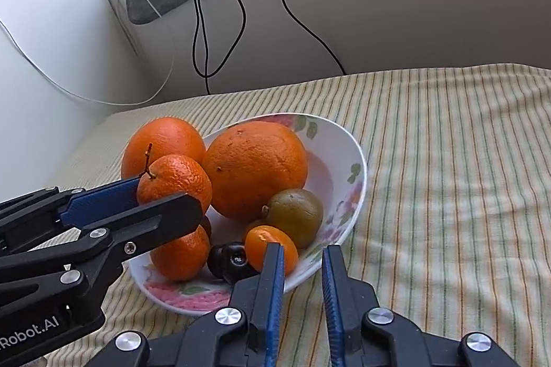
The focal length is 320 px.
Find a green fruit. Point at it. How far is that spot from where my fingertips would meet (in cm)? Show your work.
Where the fingertips would meet: at (301, 262), depth ~ 12.9 cm
Green fruit: at (295, 211), depth ~ 17.2 cm
Forward = object depth - fingertip depth = 17.2 - 12.9 = 4.3 cm
Right of the fingertips ~ -0.3 cm
Down from the fingertips ~ -1.6 cm
Straight-line distance = sqrt(forward**2 + right**2 + down**2) = sqrt(4.3**2 + (-0.3)**2 + (-1.6)**2) = 4.6 cm
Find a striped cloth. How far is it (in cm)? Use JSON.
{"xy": [537, 208], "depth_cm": 16.4}
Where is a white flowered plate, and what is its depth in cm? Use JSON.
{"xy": [336, 156], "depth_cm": 22.1}
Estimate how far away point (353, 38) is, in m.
0.452
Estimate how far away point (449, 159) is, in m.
0.219
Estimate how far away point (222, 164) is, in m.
0.192
